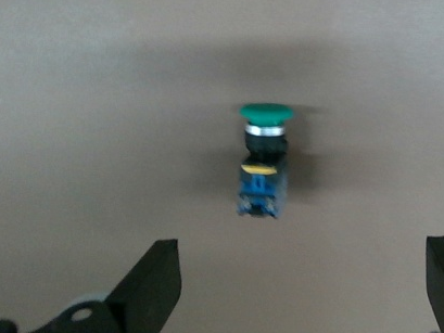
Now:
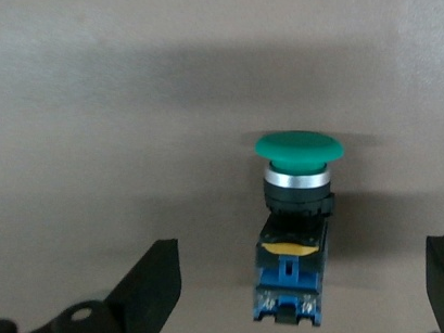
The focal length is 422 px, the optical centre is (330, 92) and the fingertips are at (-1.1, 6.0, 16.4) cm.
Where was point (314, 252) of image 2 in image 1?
[273, 173]
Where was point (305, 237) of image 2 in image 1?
[268, 164]
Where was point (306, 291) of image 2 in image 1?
[268, 196]
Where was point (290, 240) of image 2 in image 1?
[259, 166]
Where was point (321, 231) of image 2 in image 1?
[279, 163]
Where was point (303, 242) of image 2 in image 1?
[267, 167]
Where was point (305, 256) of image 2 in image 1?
[268, 175]
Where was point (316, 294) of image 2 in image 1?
[275, 199]
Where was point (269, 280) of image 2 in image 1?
[246, 189]
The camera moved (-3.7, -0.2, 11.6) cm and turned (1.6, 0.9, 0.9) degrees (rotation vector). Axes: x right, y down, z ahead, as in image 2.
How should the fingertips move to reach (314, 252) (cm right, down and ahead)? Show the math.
Match in image 1: (273, 173)
Lens distortion: small
Corrected for the turn = (273, 173) rotated by (-1.6, -0.9, -0.9) degrees = (267, 186)
Shift in y = 186 − 252 = -66 px
Pixels from centre = 186 − 92 = 94 px
Depth = (focal length × move down − pixels from centre × move ahead) / shift = (422 × (-0.2) − 94 × 11.6) / (-66) = (-84.4 − 1090.4) / (-66) = -1174.8 / (-66) = 17.8 cm
Right of the camera = (x − centre x) × depth / focal length = (314 − 330) × 17.8 / 422 = -0.7 cm
Down from the camera = (y − centre y) × depth / focal length = (252 − 92) × 17.8 / 422 = 6.7 cm
Offset = (right, down, depth) − fingertips = (-0.7, 6.7, 17.8) − (-1.1, 6.0, 16.4) = (0.4, 0.7, 1.4) cm
Is that point where the fingertips would close? maybe
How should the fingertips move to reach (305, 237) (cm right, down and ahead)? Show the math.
Match in image 1: (268, 164)
Lens distortion: small
Corrected for the turn = (268, 164) rotated by (-1.6, -0.9, -0.9) degrees = (262, 177)
Shift in y = 177 − 237 = -60 px
Pixels from centre = 177 − 92 = 85 px
Depth = (focal length × move down − pixels from centre × move ahead) / shift = (422 × (-0.2) − 85 × 11.6) / (-60) = (-84.4 − 986) / (-60) = -1070.4 / (-60) = 17.8 cm
Right of the camera = (x − centre x) × depth / focal length = (305 − 330) × 17.8 / 422 = -1.1 cm
Down from the camera = (y − centre y) × depth / focal length = (237 − 92) × 17.8 / 422 = 6.1 cm
Offset = (right, down, depth) − fingertips = (-1.1, 6.1, 17.8) − (-1.1, 6.0, 16.4) = (0.0, 0.1, 1.4) cm
Is that point where the fingertips would close? maybe
